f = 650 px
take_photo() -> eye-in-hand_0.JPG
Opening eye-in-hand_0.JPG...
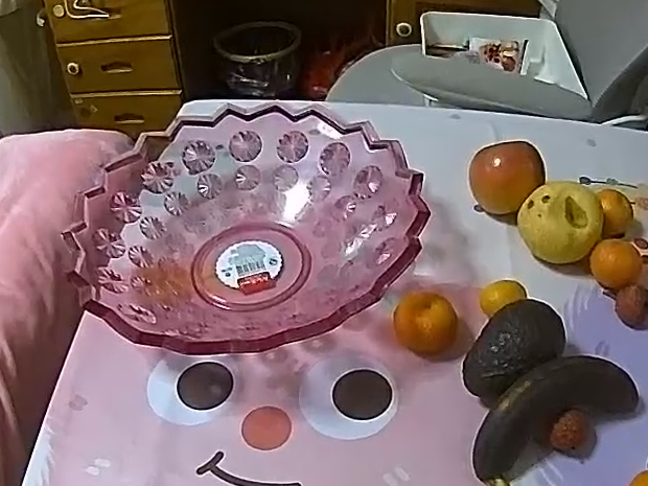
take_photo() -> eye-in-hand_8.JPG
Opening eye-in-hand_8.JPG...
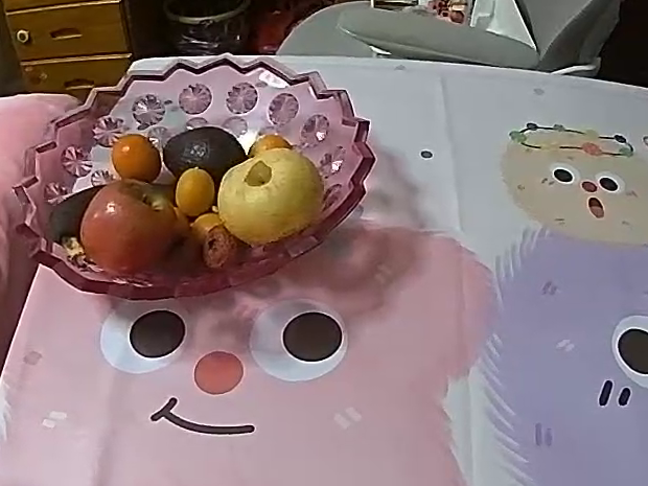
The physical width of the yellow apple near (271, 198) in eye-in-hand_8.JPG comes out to 7.1 cm.
